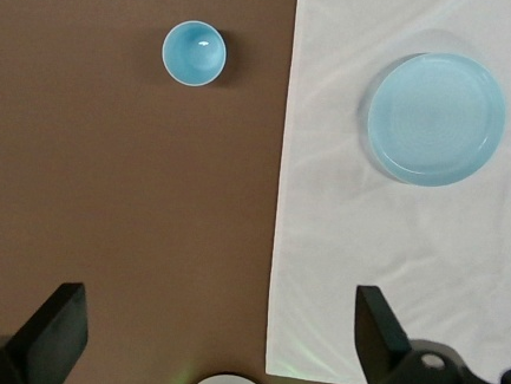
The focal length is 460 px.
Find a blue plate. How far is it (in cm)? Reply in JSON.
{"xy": [438, 109], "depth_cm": 61.9}
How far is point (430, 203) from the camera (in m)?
0.651
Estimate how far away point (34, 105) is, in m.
0.645
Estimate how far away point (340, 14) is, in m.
0.602
